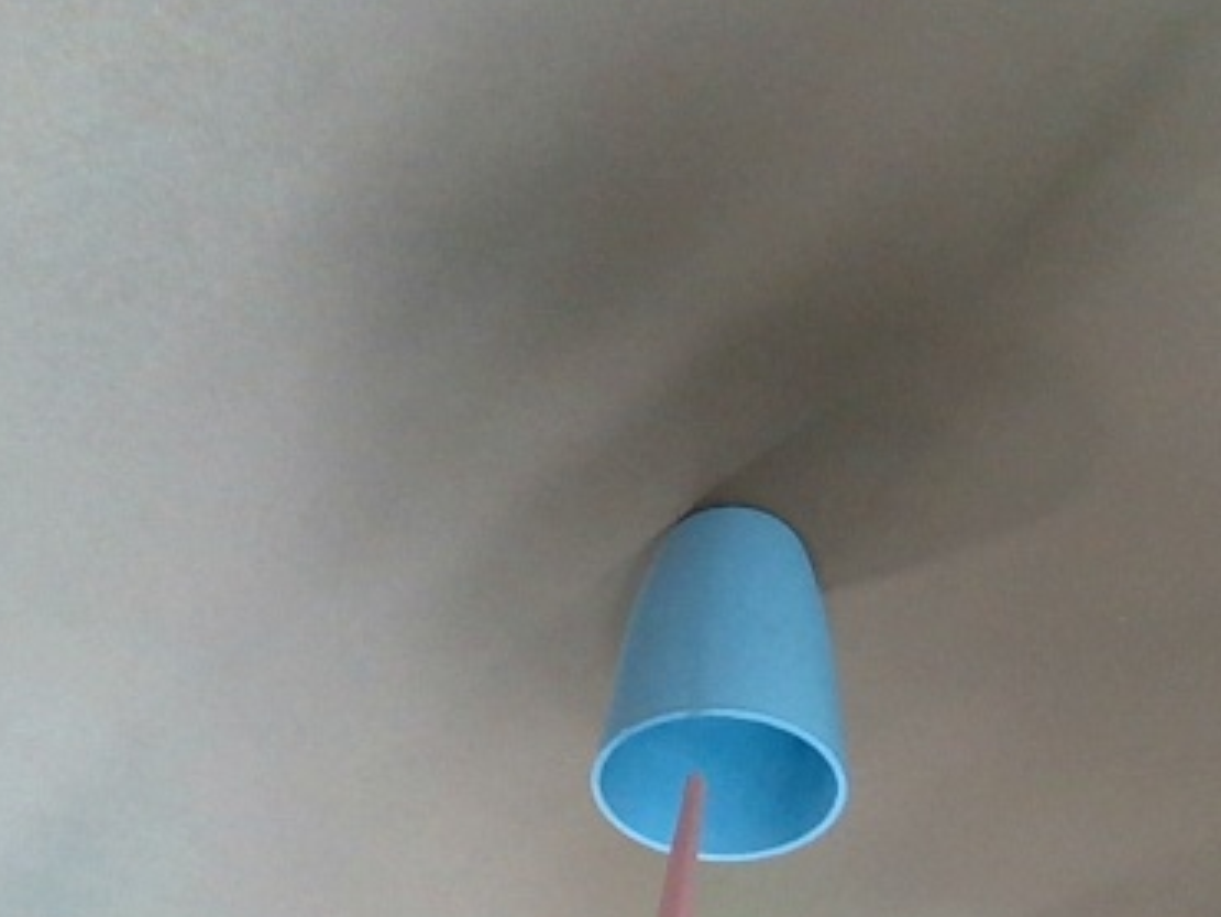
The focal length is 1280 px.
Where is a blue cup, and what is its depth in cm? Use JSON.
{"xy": [730, 661], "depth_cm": 37.7}
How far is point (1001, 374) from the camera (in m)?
0.395
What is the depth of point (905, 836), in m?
0.582
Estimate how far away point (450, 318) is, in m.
0.388
